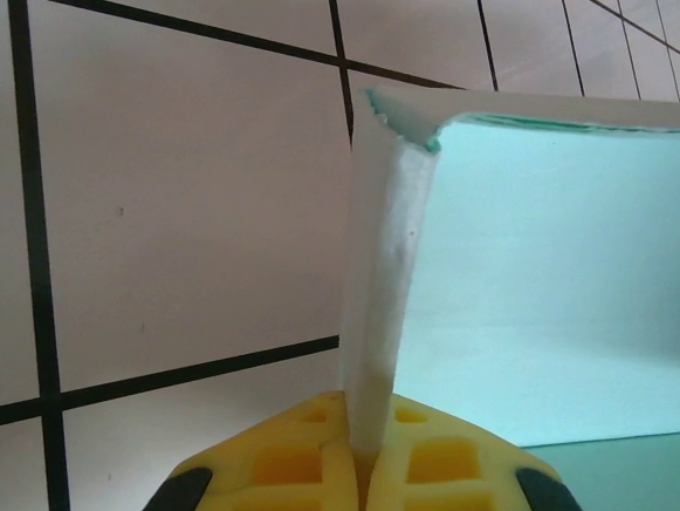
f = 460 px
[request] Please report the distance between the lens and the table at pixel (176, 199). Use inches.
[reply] 5.0in
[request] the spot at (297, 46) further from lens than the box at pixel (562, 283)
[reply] yes
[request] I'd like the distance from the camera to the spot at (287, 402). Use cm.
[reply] 13.7cm
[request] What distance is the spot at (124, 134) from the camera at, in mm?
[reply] 122mm
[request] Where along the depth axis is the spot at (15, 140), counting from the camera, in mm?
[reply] 108mm
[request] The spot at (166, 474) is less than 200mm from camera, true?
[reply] yes
